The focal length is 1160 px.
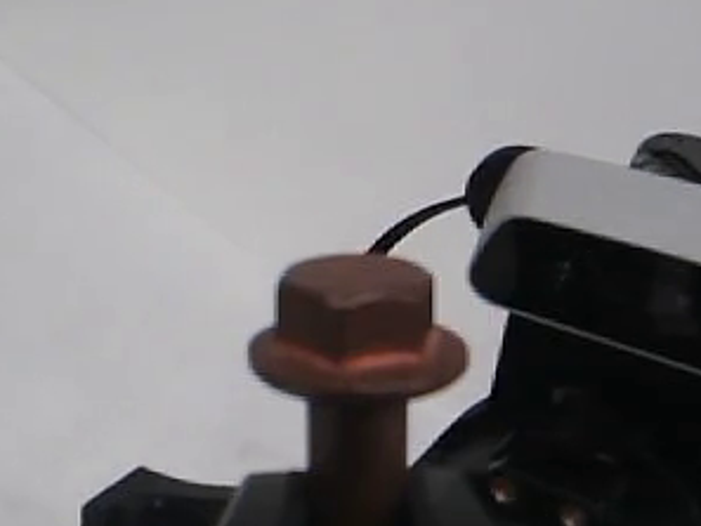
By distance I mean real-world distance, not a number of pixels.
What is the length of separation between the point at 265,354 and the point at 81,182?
667 millimetres

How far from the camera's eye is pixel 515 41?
2.340 ft

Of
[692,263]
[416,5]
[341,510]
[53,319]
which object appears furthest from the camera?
[416,5]

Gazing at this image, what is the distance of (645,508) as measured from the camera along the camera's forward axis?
0.668 feet

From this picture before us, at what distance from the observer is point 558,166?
19.5cm

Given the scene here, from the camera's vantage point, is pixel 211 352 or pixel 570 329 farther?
pixel 211 352

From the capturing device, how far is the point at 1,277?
598 mm

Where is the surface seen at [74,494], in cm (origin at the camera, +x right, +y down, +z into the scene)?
(-11.7, 9.8, 49.4)

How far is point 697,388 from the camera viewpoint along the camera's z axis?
0.698 ft

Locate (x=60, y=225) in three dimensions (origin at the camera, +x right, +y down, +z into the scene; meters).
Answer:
(-0.170, -0.022, 0.682)

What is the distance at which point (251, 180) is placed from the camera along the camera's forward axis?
0.78m

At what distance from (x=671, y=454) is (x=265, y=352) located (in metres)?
0.13

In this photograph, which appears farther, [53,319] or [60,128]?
[60,128]

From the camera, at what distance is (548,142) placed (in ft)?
2.39

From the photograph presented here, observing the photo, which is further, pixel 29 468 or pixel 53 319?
pixel 53 319

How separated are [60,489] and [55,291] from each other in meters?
0.15

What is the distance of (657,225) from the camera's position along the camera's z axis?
0.19m

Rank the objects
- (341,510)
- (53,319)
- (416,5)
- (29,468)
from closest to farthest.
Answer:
1. (341,510)
2. (29,468)
3. (53,319)
4. (416,5)

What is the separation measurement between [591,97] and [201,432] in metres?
0.32

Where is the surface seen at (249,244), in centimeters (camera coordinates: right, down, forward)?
(-7.0, -1.3, 79.8)

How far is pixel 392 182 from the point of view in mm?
760

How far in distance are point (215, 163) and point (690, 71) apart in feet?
1.02

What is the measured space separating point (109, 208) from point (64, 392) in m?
0.21
